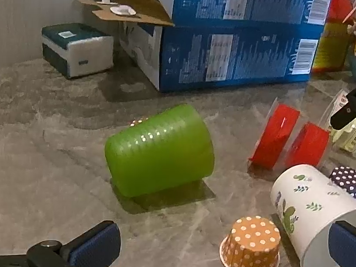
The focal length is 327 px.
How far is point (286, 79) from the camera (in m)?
0.587
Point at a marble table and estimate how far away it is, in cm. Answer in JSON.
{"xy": [40, 141], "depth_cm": 33.5}
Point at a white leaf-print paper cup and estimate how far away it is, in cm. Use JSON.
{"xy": [320, 220], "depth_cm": 21.5}
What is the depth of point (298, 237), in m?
0.227
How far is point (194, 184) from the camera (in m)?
0.317
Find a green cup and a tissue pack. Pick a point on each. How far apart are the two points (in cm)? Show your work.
Green cup: pixel (160, 156), depth ≈ 26.8 cm
Tissue pack: pixel (77, 49), depth ≈ 46.1 cm
Offset across the image ≈ 24.0 cm
Depth offset = 46.1 − 26.8 = 19.3 cm
Distance = √(offset across the image² + depth offset²) = √(24.0² + 19.3²) = 30.8 cm
